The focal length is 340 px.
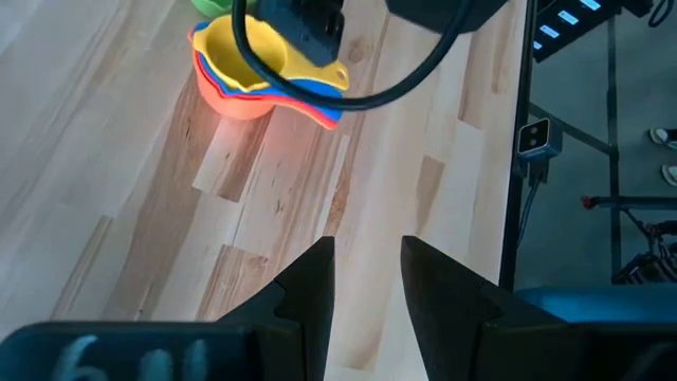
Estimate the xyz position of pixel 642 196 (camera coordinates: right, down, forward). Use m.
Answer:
(1.633, 0.015, 1.834)

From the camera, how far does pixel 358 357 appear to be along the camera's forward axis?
0.332 m

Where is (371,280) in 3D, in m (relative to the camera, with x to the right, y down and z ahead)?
(0.032, 0.090, 0.355)

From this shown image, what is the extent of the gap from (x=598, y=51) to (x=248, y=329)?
9.032ft

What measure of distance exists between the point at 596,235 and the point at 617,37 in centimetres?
142.7

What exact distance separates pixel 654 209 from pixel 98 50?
2.290 meters

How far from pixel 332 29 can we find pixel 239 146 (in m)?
0.165

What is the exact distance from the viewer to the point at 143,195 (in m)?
0.299

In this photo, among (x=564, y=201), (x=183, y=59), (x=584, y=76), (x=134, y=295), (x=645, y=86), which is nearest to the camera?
(x=134, y=295)

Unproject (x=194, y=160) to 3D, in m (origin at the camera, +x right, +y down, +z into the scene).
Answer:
(-0.138, -0.031, 0.321)

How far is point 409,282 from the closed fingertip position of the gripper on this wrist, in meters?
0.018

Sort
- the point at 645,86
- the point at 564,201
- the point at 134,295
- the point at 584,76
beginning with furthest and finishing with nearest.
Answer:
1. the point at 645,86
2. the point at 584,76
3. the point at 564,201
4. the point at 134,295

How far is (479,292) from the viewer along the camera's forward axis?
0.226 ft

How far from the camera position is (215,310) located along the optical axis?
0.977ft

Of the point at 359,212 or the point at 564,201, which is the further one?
the point at 564,201

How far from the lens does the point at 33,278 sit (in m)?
0.259

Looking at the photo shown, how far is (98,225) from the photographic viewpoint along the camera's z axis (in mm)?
282

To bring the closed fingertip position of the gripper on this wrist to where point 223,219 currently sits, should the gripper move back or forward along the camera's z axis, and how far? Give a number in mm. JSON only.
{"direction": "forward", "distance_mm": 208}

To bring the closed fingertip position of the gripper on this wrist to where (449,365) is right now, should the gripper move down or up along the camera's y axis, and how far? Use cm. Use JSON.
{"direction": "down", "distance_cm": 1.7}

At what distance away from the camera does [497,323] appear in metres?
0.057

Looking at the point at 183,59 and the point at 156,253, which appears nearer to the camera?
the point at 156,253

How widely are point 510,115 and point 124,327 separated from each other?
54.0cm

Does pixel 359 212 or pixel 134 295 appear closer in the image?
pixel 134 295

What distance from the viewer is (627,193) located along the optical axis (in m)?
1.852

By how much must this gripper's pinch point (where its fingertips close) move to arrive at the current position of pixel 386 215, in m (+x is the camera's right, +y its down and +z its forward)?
(0.040, 0.005, 0.270)

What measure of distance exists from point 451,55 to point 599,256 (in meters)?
1.707

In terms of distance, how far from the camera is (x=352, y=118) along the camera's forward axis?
1.288 feet
